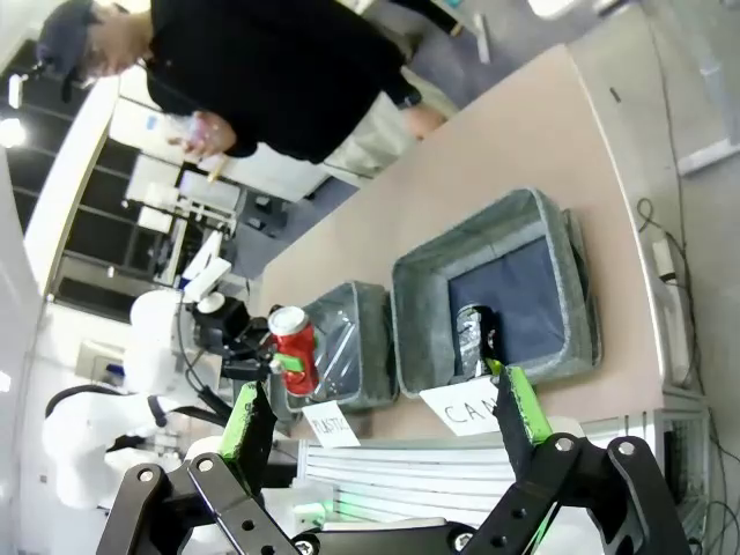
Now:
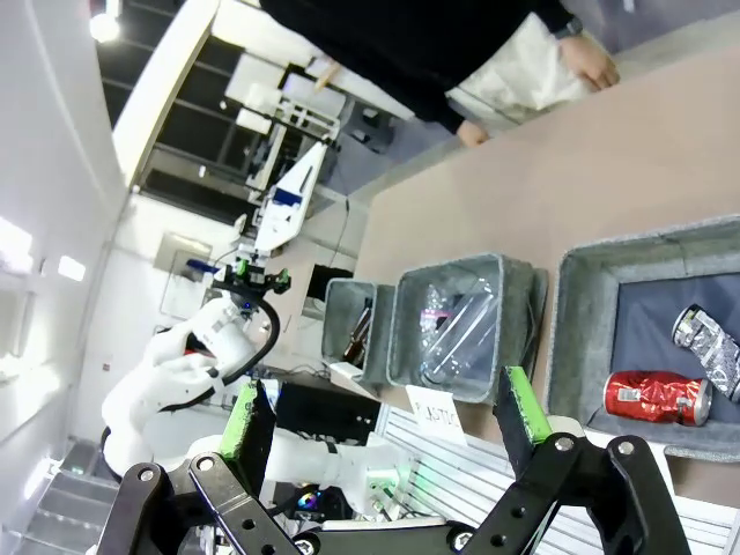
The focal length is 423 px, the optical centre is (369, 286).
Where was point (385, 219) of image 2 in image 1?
[275, 285]
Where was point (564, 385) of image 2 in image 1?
[416, 366]
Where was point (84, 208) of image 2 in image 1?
[4, 317]
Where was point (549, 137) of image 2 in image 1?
[390, 184]
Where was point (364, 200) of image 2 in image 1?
[267, 284]
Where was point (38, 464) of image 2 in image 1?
out of view
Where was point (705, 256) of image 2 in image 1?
[505, 236]
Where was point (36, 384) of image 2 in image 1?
out of view
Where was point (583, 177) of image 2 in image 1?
[416, 209]
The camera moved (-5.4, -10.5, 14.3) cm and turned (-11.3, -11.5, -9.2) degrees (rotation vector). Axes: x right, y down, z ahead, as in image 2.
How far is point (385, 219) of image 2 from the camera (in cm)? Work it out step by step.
In image 1: (275, 285)
Lens distortion: small
With the camera's turn undone = (275, 285) rotated by (11.3, 11.5, 9.2) degrees = (368, 193)
Disparity in y = 193 - 219 = -26 px
Pixels from centre = 193 - 286 = -93 px
Depth = (focal length * move down - pixels from centre * move ahead) / disparity = (423 * (-10.5) - (-93) * 14.3) / (-26) = (-4441.5 - (-1329.9)) / (-26) = -3111.6 / (-26) = 119.7 cm
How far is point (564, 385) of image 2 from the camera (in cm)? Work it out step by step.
In image 1: (416, 366)
Lens distortion: too large to triangulate
Depth ≈ 47.9 cm
